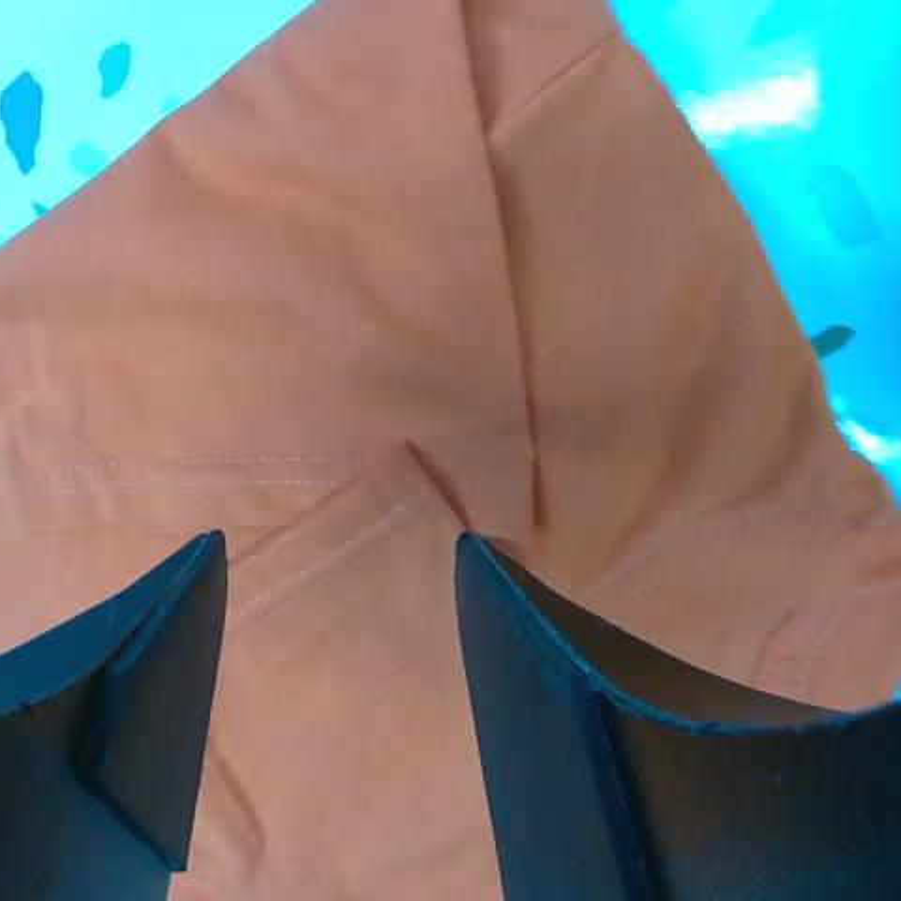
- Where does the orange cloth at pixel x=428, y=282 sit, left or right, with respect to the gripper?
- right
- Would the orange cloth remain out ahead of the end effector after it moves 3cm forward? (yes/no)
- yes
